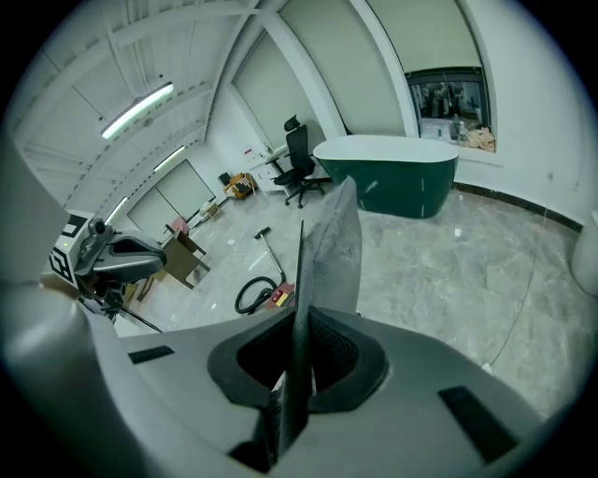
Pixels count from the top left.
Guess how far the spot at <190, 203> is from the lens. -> About 5.031 meters
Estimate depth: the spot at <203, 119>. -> About 2.951 meters
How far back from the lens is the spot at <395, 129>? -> About 1.120 meters
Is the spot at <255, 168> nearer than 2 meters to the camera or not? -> Nope
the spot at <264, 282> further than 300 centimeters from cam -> Nope
